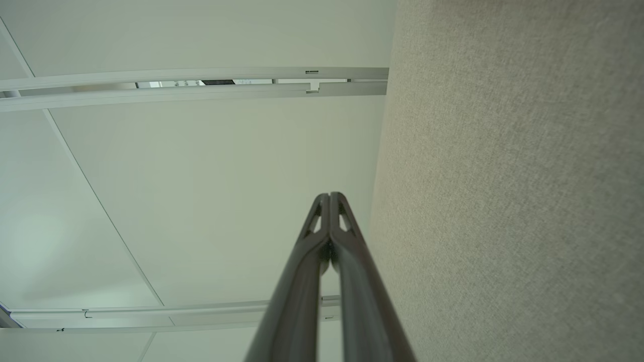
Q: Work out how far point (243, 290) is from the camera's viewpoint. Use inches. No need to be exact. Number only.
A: 46
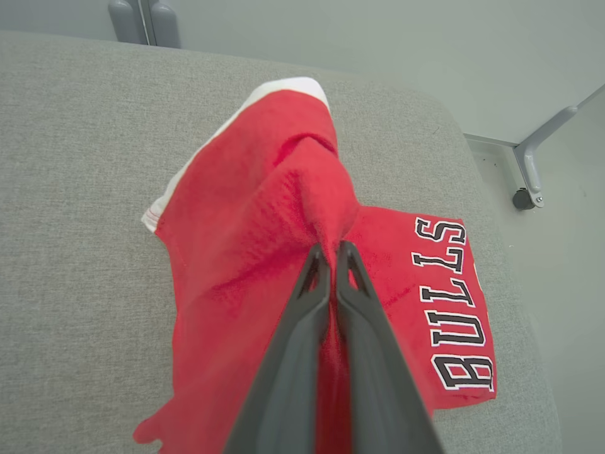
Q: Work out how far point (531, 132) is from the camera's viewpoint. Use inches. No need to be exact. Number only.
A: 36
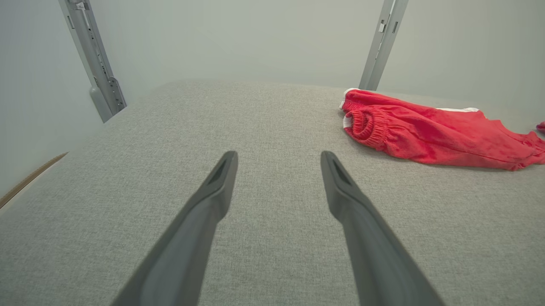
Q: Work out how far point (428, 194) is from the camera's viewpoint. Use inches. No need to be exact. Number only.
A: 9
